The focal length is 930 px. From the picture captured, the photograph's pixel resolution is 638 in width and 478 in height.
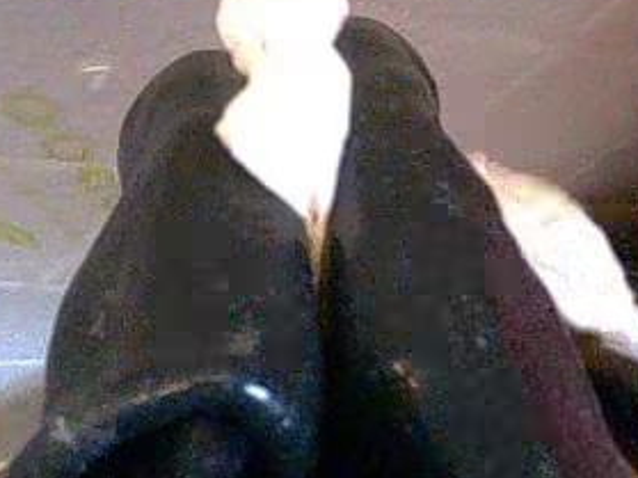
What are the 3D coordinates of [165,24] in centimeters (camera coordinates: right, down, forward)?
(-3.9, -5.4, 23.0)

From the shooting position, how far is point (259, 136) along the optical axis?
0.218 ft

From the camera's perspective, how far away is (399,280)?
0.059 meters

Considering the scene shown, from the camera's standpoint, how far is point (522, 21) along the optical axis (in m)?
0.282

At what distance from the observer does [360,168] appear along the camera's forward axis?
0.066 meters

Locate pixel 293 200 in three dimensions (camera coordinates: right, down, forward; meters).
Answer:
(-0.002, -0.003, 0.064)

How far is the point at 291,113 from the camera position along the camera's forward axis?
0.225ft

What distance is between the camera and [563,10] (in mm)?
281

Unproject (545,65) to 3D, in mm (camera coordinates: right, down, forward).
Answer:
(76, -59, 313)

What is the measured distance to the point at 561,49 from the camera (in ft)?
1.001

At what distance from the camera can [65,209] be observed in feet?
1.027

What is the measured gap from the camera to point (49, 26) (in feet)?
0.715
